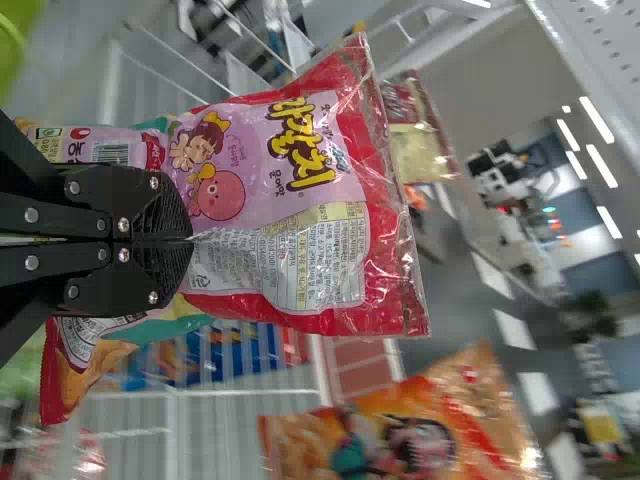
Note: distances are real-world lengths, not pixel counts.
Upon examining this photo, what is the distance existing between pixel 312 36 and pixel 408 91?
2406 millimetres

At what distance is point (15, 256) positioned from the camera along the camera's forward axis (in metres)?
0.092

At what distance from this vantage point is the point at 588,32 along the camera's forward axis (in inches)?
14.08

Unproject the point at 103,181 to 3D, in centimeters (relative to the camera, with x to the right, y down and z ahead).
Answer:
(-6.8, -1.7, 12.1)

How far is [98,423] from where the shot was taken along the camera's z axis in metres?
0.507

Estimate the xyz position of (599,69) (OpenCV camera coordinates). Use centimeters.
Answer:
(24.2, -14.8, 34.3)

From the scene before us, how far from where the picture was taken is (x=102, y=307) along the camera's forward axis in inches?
4.77

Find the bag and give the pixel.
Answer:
(299,199)

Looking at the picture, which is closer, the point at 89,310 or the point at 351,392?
the point at 89,310

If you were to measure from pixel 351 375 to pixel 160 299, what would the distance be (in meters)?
0.302

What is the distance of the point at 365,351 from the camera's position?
40.9 cm

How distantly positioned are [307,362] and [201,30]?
2.442 metres

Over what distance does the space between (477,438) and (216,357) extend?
0.851ft

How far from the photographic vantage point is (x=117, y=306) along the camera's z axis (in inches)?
5.00

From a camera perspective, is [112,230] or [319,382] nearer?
[112,230]

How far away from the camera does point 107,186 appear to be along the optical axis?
0.123 metres

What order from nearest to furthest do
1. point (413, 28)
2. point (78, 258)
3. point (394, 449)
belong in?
point (78, 258)
point (394, 449)
point (413, 28)

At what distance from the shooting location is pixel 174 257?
0.155 m
